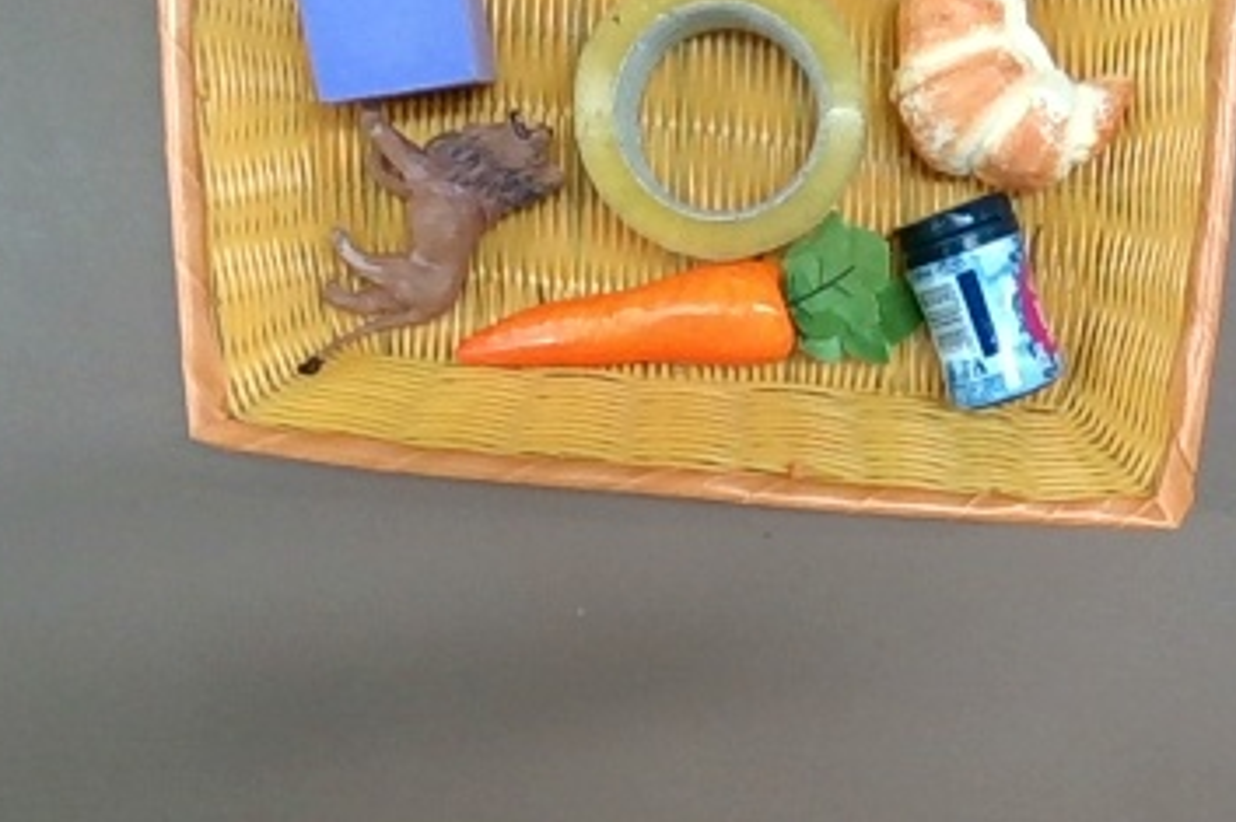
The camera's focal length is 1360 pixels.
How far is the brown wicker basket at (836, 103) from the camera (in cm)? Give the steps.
Real size ≈ 39.1 cm
Edge pixels: (166, 56), (1235, 132)
Size in pixels = √((1235 - 166)² + (132 - 56)²) = 1072 px
Distance from the camera = focal length · real size / size in pixels = 1360 · 39.1 / 1072 = 49.6 cm
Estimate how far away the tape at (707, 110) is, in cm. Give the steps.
Real size ≈ 10.9 cm
Edge pixels: (575, 110), (863, 110)
Size in pixels = 863 - 575 = 288 px
Distance from the camera = focal length · real size / size in pixels = 1360 · 10.9 / 288 = 51.5 cm
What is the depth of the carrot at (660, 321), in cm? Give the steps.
Real size ≈ 14.1 cm
Edge pixels: (458, 344), (789, 308)
Size in pixels = √((789 - 458)² + (344 - 308)²) = 333 px
Distance from the camera = focal length · real size / size in pixels = 1360 · 14.1 / 333 = 57.6 cm
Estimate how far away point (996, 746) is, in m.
0.607
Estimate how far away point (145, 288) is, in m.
0.576
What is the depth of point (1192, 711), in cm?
60.2
